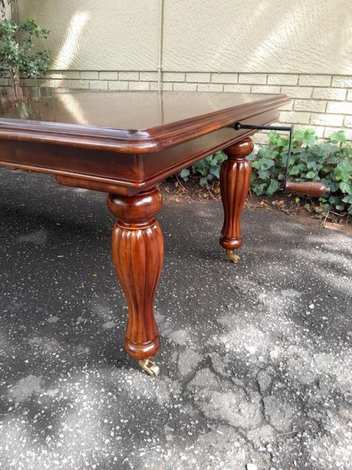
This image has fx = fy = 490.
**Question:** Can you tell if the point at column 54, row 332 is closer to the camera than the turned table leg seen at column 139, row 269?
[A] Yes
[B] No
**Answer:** B

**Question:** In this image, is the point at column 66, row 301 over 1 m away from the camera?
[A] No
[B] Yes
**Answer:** B

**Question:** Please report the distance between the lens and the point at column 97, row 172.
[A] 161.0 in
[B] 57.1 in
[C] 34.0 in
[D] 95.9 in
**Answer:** B

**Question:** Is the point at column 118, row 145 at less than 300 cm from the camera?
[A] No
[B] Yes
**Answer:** B

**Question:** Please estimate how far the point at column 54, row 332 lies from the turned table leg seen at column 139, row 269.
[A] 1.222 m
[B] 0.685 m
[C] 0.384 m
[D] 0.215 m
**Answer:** B

